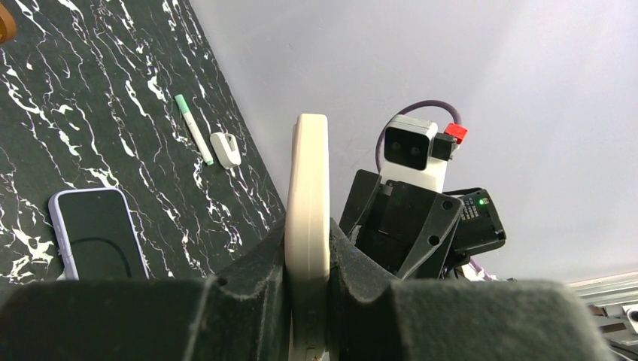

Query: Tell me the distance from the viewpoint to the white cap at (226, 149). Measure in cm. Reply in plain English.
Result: 57.3 cm or so.
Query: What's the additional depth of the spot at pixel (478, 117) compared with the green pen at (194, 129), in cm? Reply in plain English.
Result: 13.0 cm more distance.
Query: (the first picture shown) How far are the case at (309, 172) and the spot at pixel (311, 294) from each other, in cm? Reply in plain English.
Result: That's roughly 3.5 cm.
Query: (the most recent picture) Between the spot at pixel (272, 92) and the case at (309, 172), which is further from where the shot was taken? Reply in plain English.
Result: The spot at pixel (272, 92) is the more distant one.
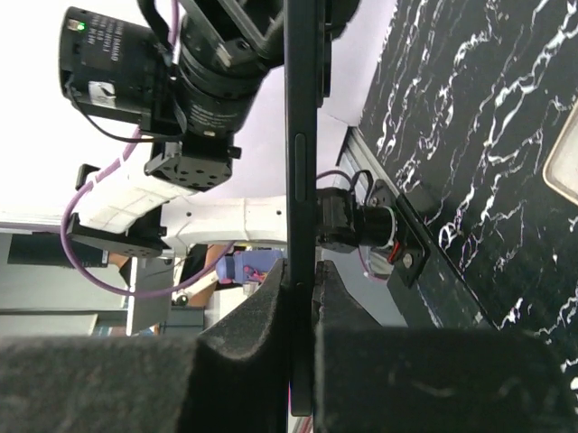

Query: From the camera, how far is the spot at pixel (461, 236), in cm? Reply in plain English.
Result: It's 43.4 cm away.
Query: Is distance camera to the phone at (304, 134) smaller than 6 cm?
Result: No
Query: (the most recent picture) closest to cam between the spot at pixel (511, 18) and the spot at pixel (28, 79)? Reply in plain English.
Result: I'd say the spot at pixel (511, 18).
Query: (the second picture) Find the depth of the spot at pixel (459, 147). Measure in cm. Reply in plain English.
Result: I'd say 45.2 cm.
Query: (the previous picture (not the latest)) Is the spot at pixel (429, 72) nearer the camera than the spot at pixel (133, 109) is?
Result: No
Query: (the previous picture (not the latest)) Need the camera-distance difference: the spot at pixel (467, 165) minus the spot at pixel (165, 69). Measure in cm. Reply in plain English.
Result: 17.3 cm, approximately.
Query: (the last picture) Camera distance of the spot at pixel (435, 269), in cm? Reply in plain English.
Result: That's 48.0 cm.
